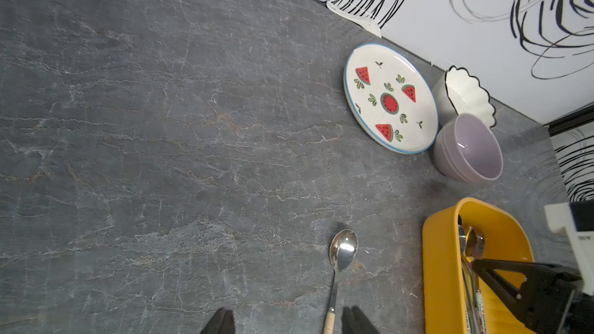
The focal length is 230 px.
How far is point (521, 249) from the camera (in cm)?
36.2
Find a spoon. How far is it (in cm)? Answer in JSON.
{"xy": [344, 243], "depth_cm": 31.5}
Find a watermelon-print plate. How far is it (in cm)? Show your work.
Pixel: (388, 93)
Endpoints: (357, 48), (423, 150)
Size in pixels = √((423 - 357)² + (150 - 48)²) = 121 px
Physical size ≈ 20.4 cm
Distance from the camera = focal length × physical size / size in pixels = 230 × 20.4 / 121 = 38.8 cm
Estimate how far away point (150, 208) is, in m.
0.245
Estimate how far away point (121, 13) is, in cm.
29.5
